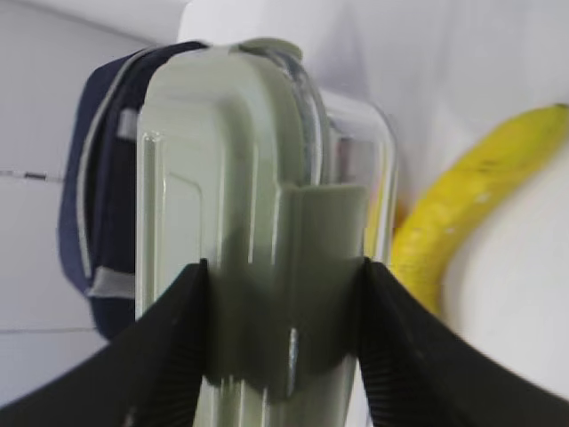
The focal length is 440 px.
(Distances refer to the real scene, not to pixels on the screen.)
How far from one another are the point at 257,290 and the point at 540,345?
23.6 cm

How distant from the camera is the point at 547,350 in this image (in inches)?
10.27

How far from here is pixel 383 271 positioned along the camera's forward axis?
0.352 feet

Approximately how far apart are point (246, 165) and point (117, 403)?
0.195 ft

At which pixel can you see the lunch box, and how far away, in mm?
[259,223], 103 mm

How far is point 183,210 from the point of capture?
0.443 feet

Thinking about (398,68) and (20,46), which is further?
(20,46)

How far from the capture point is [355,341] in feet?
0.37

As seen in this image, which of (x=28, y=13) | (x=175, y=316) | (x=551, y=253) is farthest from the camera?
(x=28, y=13)

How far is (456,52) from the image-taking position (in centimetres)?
33.3

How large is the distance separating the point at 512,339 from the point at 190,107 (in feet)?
0.84

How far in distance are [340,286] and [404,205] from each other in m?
0.27

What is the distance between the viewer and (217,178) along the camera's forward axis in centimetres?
11.1

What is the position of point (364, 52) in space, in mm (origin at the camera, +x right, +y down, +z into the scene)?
(74, -137, 414)

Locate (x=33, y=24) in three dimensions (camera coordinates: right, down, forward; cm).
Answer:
(-52.9, -36.1, 91.8)

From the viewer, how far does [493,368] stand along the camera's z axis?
7.1cm

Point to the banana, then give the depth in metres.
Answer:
(462, 200), 0.281 metres

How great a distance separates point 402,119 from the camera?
14.74 inches

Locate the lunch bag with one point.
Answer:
(99, 205)

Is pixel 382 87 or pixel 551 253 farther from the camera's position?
pixel 382 87
